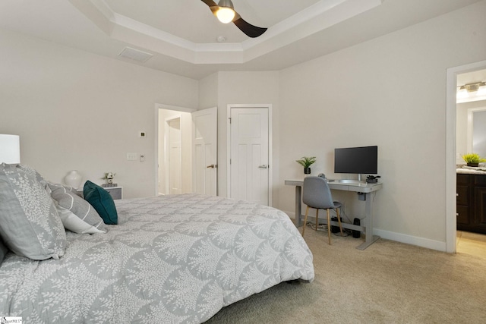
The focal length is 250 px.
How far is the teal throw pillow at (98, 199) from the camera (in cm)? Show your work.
Endpoints: (85, 182), (118, 222)
Real size ≈ 35.9 cm
Size in pixels = √((118 − 85)² + (222 − 182)²) = 52 px
Depth = focal length × real size / size in pixels = 250 × 35.9 / 52 = 172.6 cm
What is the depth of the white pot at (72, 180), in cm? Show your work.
Endpoints: (74, 170), (74, 189)
Real size ≈ 26.4 cm
Size in pixels = 189 − 170 = 19 px
Depth = focal length × real size / size in pixels = 250 × 26.4 / 19 = 347.4 cm
